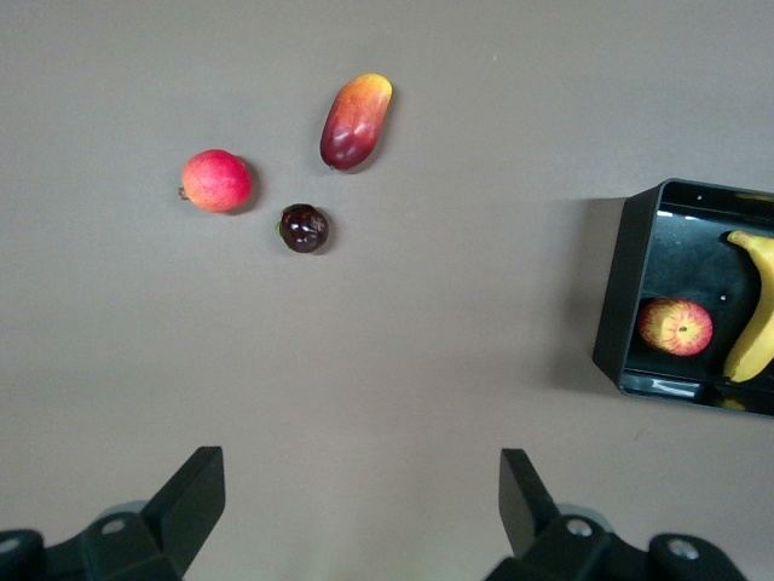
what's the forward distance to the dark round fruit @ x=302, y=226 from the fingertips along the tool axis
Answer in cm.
41.1
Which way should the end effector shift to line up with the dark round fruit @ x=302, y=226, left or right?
left
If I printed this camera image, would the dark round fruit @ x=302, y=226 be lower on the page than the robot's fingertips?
no
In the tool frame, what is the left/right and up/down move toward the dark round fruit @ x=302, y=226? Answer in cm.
9.6 to the left, 10.9 up
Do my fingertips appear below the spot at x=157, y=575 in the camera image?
no
